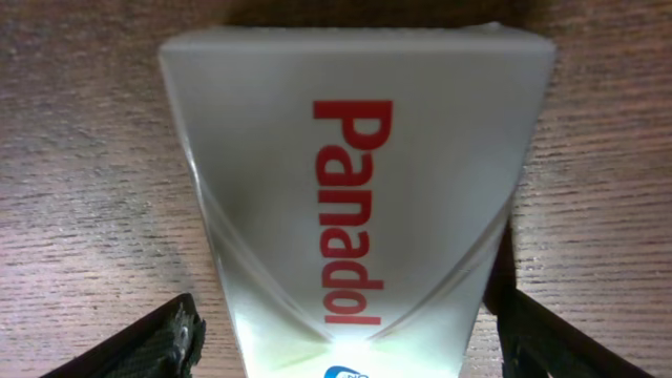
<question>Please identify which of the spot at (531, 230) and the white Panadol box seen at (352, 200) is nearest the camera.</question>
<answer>the white Panadol box seen at (352, 200)</answer>
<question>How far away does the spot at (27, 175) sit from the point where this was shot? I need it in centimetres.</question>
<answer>about 8.5 cm</answer>
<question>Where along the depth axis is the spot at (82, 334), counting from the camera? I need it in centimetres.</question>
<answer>about 11.8 cm</answer>
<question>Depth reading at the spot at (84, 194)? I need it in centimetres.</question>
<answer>about 8.7 cm</answer>
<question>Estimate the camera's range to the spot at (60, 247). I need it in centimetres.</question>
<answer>about 9.7 cm</answer>
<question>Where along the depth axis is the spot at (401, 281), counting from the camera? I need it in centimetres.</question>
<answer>about 6.2 cm</answer>
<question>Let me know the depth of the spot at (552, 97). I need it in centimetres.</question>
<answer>about 6.6 cm</answer>
